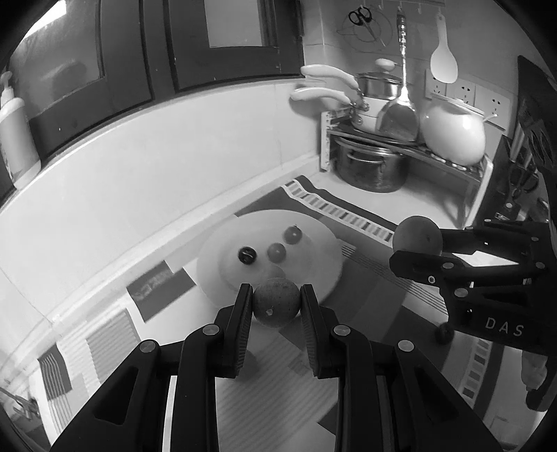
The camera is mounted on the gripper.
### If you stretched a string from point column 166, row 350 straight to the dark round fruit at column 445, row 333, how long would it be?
28.5cm

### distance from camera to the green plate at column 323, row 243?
32.7cm

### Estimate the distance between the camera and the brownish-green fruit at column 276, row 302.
10.1cm

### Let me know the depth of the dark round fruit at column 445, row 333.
18.1cm

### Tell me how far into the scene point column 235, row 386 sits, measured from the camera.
19.2cm

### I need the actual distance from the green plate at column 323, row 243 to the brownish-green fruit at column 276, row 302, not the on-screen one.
23.8cm

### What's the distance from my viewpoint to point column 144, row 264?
30.1cm

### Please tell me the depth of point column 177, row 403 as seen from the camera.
4.0cm

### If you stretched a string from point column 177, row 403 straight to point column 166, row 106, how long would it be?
32.9cm

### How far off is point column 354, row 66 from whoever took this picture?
43.5cm

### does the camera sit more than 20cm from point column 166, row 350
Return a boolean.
False

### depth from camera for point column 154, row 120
23.3cm

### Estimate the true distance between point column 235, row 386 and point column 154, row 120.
35.4cm

